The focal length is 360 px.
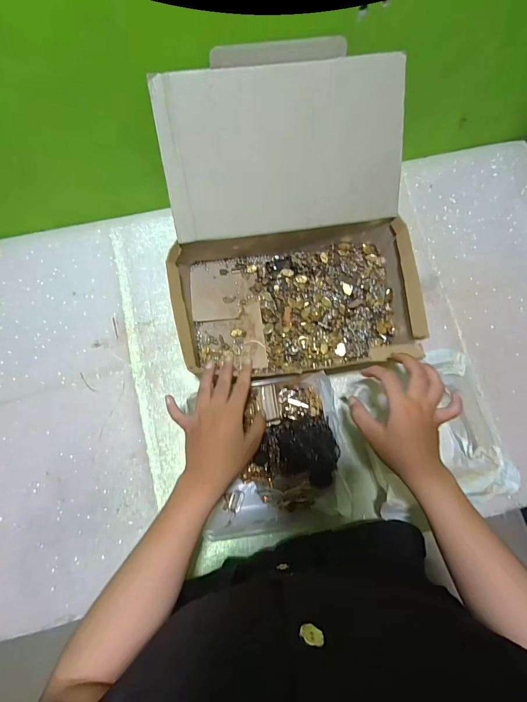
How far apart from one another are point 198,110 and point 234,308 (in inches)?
10.53

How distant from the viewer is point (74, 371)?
22.18 inches

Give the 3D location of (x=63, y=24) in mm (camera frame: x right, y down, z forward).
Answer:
(-239, -390, 429)

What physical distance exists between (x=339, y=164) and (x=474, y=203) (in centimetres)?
31.5

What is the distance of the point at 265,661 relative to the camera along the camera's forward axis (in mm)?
255

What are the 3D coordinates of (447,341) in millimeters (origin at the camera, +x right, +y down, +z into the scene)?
(300, -15, 586)

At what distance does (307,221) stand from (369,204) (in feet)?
0.287

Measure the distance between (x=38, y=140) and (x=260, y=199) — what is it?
1.002 ft

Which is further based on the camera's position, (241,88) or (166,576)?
(241,88)

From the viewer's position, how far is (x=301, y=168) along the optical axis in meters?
0.482

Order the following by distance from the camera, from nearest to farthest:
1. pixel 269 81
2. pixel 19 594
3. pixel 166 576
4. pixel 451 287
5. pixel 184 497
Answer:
1. pixel 166 576
2. pixel 184 497
3. pixel 269 81
4. pixel 19 594
5. pixel 451 287

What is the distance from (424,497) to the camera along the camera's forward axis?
367 millimetres

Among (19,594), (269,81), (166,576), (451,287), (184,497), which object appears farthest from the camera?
(451,287)

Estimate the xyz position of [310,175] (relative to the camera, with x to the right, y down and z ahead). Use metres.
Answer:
(0.064, -0.237, 0.485)

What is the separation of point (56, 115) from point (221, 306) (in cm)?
33.3

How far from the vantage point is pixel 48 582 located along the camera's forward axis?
49.0 centimetres

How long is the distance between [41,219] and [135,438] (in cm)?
38.9

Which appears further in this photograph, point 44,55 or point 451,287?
point 451,287

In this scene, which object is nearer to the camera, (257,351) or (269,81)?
(269,81)

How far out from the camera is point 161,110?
1.390 ft

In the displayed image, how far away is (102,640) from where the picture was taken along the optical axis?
301 millimetres

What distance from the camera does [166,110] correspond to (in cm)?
42.5

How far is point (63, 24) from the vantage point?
1.407ft
